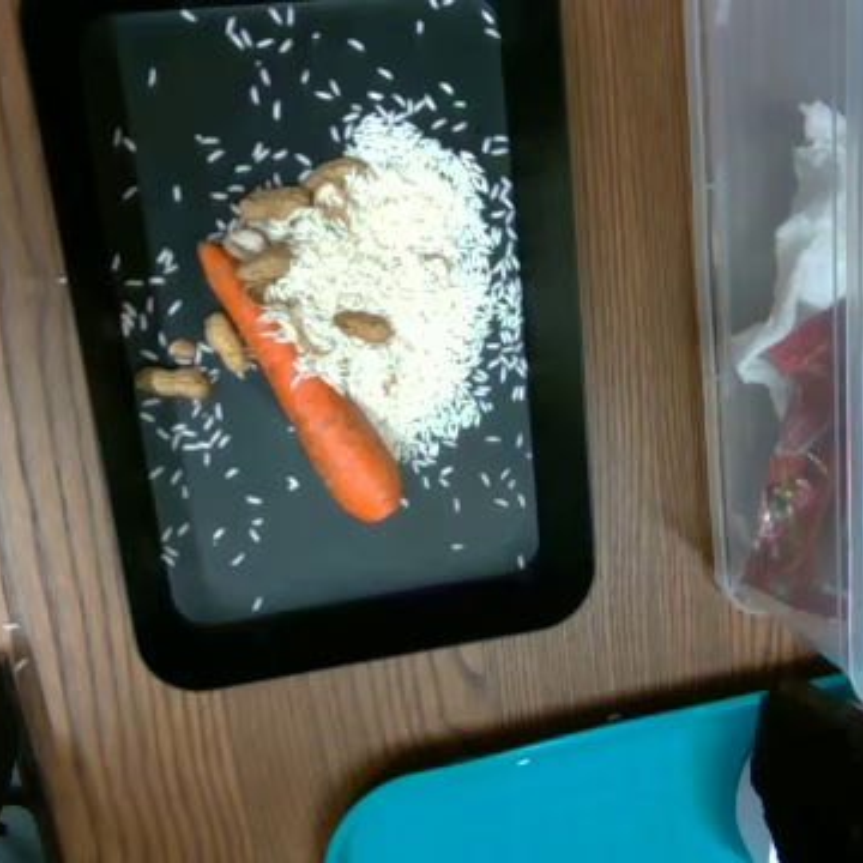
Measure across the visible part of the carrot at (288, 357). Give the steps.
Real size ≈ 12.6 cm
Edges: (218, 244), (388, 517)
Size in the image = √((388 − 218)² + (517 − 244)²) = 322 px
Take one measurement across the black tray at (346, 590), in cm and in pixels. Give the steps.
Real size ≈ 20.5 cm
Edges: (82, 346), (577, 312)
Size in the image = √((577 − 82)² + (346 − 312)²) = 496 px
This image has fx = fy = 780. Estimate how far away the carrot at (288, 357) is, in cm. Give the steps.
Depth = focal length × real size ÷ size in the image = 780 × 12.6 ÷ 322 = 30.5 cm
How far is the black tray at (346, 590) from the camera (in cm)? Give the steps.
Depth = focal length × real size ÷ size in the image = 780 × 20.5 ÷ 496 = 32.2 cm
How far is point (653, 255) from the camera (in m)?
0.342
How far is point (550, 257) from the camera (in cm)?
33.2
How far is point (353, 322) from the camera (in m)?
0.302
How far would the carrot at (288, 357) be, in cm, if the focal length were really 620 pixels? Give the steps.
Depth = focal length × real size ÷ size in the image = 620 × 12.6 ÷ 322 = 24.3 cm
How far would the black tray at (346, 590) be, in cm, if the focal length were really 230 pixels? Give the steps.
Depth = focal length × real size ÷ size in the image = 230 × 20.5 ÷ 496 = 9.5 cm
